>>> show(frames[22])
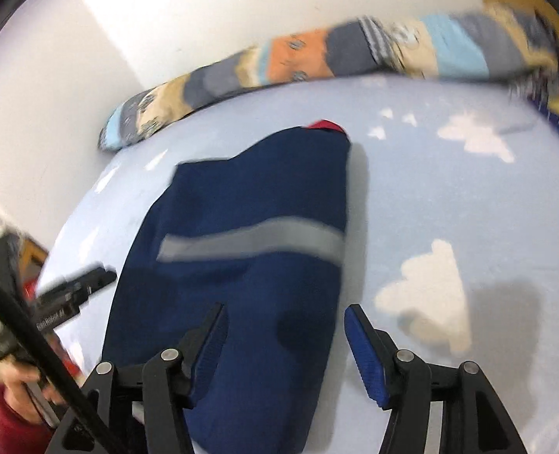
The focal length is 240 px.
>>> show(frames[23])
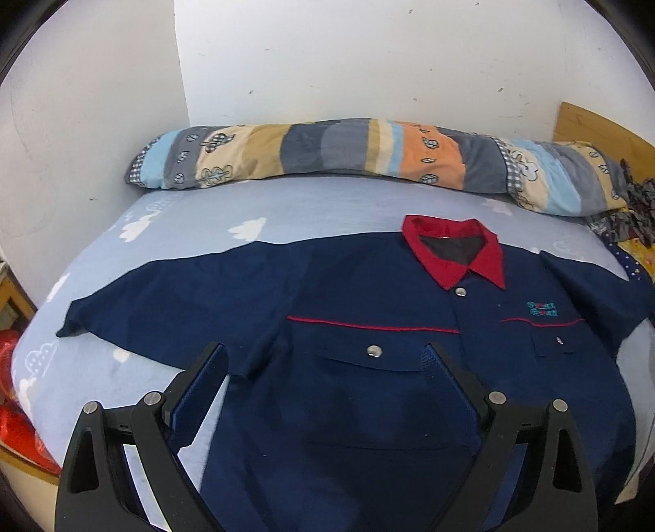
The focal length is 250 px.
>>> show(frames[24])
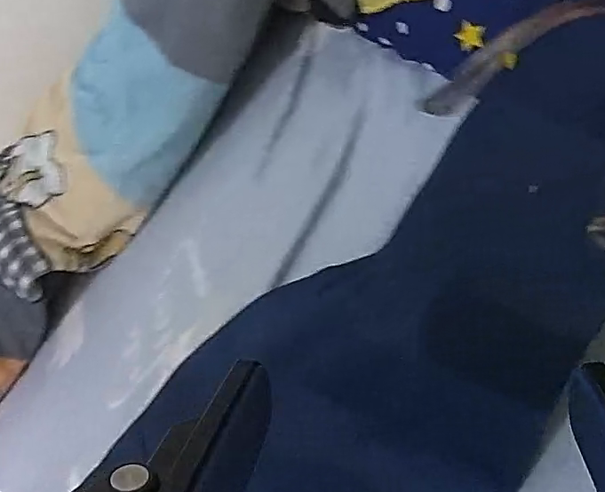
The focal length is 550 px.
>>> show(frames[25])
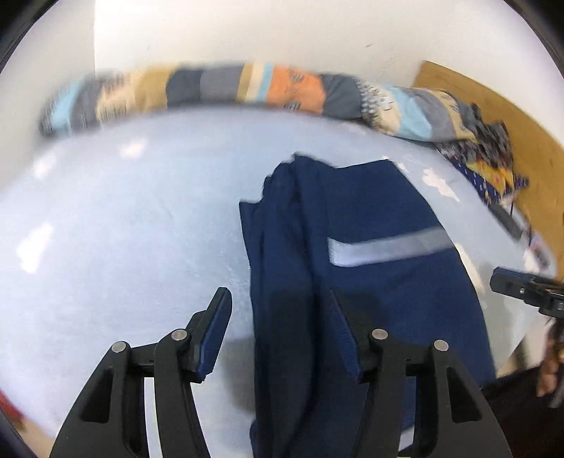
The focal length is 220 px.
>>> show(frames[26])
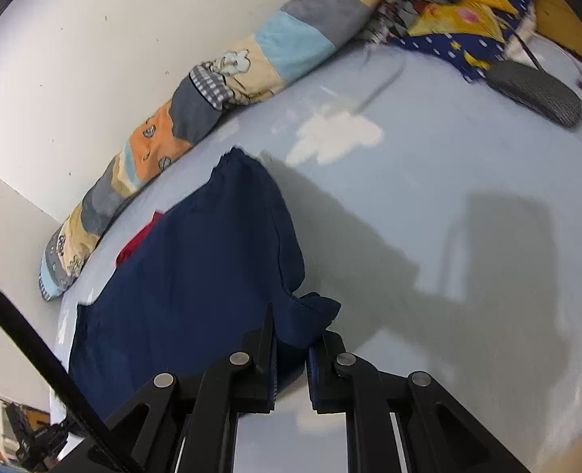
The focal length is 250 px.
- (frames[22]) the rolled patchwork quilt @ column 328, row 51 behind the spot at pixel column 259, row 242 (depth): 278 millimetres
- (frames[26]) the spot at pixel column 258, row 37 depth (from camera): 435 millimetres
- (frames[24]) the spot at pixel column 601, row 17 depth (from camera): 155 millimetres
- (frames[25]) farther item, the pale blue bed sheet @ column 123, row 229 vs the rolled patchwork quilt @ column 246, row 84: the rolled patchwork quilt
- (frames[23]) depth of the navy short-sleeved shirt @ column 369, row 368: 239 millimetres
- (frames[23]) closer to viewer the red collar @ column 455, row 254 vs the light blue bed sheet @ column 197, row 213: the red collar
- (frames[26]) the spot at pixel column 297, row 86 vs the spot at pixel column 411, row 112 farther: the spot at pixel column 297, row 86
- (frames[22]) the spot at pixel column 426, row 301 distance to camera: 155 millimetres
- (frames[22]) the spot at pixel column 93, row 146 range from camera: 843 millimetres
